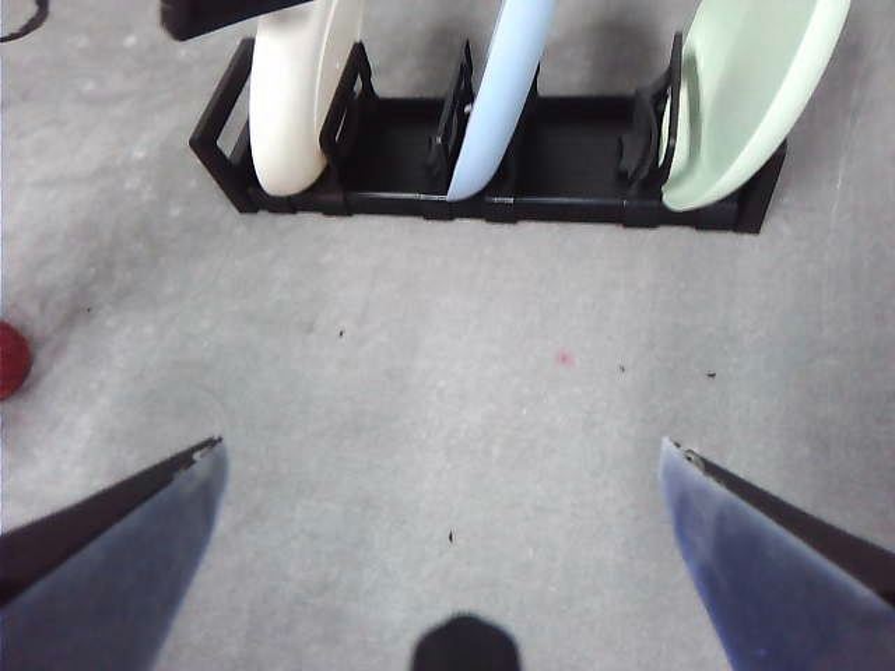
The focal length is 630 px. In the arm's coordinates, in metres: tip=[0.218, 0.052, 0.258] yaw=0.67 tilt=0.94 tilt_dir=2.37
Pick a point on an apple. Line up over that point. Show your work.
Apple: at (11, 358)
Where the gripper would land: (530, 620)
Offset right in the picture ~ -0.358 m
Offset up in the picture ~ 0.171 m
Picture right, in the arm's axes = (cos(yaw), sin(yaw)) = (cos(0.67), sin(0.67)) = (0.784, 0.621)
Picture up, in the arm's axes = (-sin(yaw), cos(yaw)) = (-0.621, 0.784)
Move = offset right * picture right + offset up * picture up = -0.358 * (0.784, 0.621) + 0.171 * (-0.621, 0.784) = (-0.387, -0.088) m
Target = tip + move = (0.218, 0.052) + (-0.387, -0.088) = (-0.169, -0.036) m
Length of the move = sqrt((-0.387)**2 + (-0.088)**2) = 0.397 m
Lined up before moving (within 0.02 m)? 0.397 >= 0.02, so no
